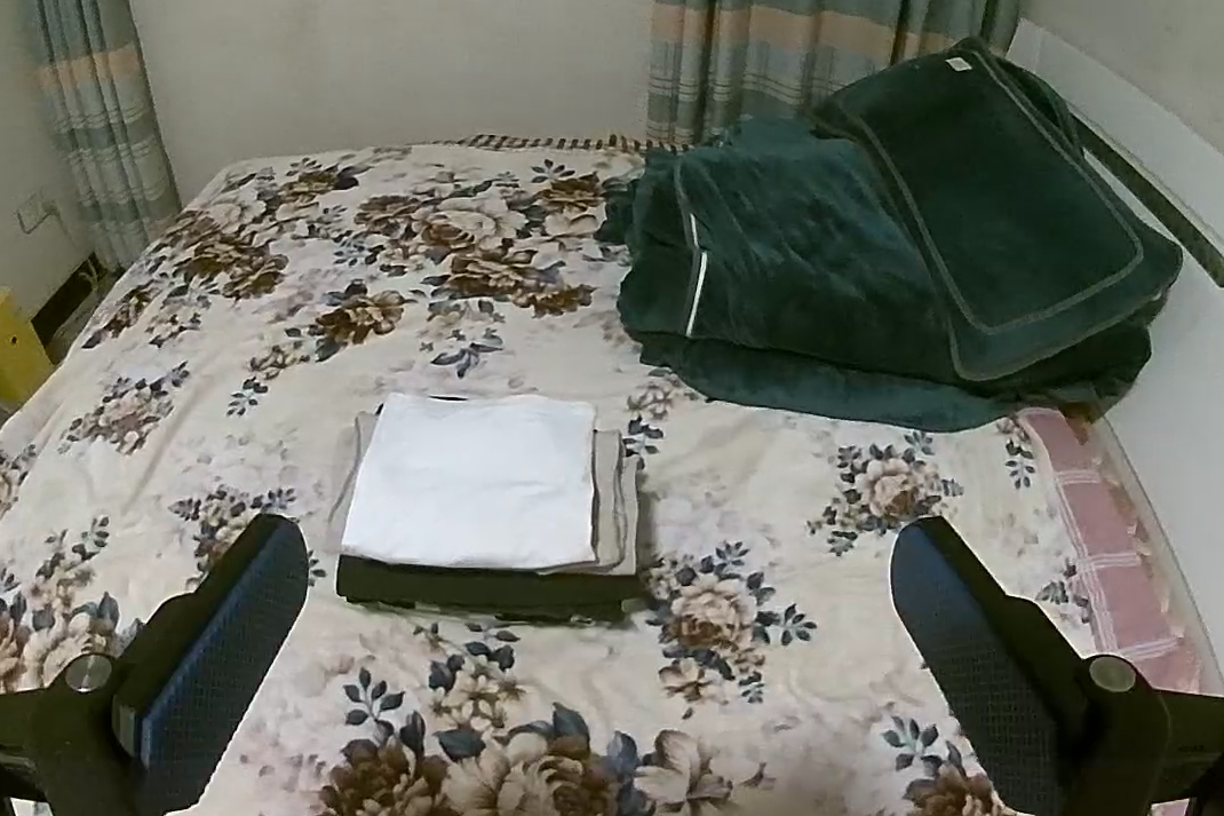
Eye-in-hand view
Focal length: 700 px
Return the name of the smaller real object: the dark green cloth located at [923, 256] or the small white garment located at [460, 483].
the small white garment
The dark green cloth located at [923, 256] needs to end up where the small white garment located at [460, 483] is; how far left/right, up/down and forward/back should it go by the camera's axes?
left 79 cm, down 33 cm, back 36 cm
